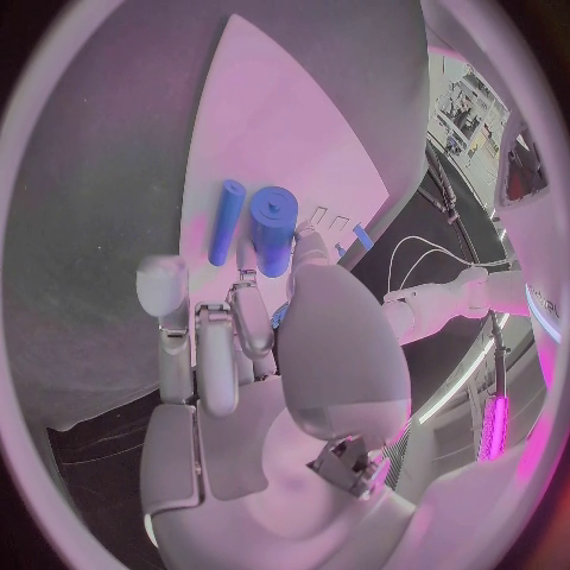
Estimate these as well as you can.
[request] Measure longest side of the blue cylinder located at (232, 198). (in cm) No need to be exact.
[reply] 5 cm
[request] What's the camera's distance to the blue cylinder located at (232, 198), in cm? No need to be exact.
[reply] 8 cm
